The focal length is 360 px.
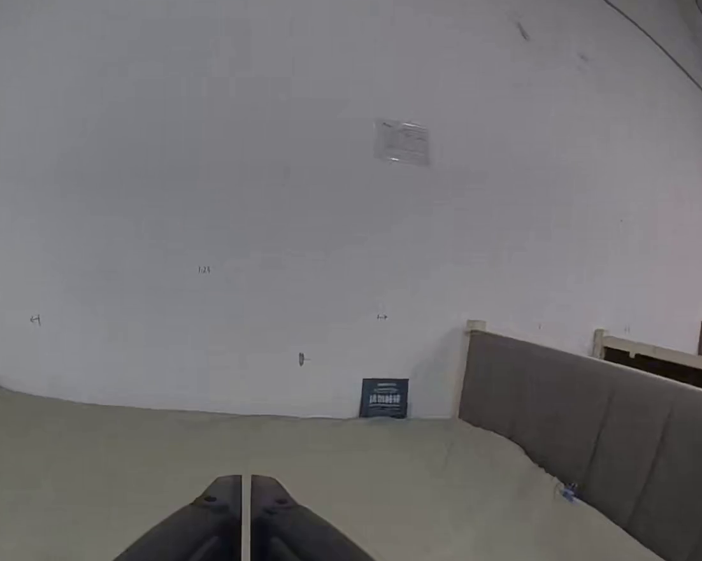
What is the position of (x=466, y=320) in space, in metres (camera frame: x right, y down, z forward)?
(0.443, 0.140, 1.345)

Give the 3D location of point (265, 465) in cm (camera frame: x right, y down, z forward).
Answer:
(-18.0, 42.3, 73.6)

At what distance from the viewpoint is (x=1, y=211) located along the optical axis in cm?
89.2

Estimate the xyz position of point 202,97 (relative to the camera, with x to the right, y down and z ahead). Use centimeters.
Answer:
(-48.0, -66.7, 111.2)

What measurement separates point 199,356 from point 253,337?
0.19 metres

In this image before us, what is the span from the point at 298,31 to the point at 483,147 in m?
0.84

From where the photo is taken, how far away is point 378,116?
1.28 metres

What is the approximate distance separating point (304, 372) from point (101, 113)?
119.7 centimetres

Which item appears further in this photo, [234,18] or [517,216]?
[517,216]

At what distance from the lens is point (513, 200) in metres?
1.42

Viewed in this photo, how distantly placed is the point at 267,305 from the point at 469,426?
0.77 meters

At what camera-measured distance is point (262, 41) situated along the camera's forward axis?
3.850 feet

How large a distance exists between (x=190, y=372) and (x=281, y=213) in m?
0.61

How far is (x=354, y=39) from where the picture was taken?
4.156 ft

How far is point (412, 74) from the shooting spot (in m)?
1.32

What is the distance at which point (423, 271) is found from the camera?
1.30 m

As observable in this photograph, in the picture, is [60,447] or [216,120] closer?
[60,447]

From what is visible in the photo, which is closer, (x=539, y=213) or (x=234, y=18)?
(x=234, y=18)

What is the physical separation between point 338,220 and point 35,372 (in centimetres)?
123.1

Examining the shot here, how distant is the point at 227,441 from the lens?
83.1cm

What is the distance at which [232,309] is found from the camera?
1.12 m
